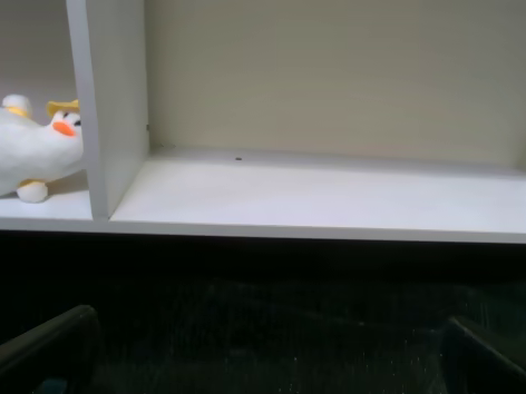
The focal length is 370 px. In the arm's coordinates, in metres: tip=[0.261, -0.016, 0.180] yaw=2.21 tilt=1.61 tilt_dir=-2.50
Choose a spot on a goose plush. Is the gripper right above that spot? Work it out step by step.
Goose plush: at (7, 155)
Spot straight below the gripper: below the image
Offset right in the image ≈ -0.215 m
Offset up in the image ≈ 0.195 m
Image right, in the arm's axes = (cos(yaw), sin(yaw)) = (cos(2.21), sin(2.21)) = (-0.597, 0.803)
Image up, in the arm's axes = (-sin(yaw), cos(yaw)) = (-0.803, -0.597)
Move = offset right × image right + offset up × image up = -0.215 × (-0.597, 0.803) + 0.195 × (-0.803, -0.597) = (-0.028, -0.289) m
Goal = tip + move = (0.261, -0.016) + (-0.028, -0.289) = (0.233, -0.305) m
Length of the move = √((-0.028)² + (-0.289)²) = 0.290 m
Lined up (within 0.02 m)? 0.290 ≥ 0.02, so no
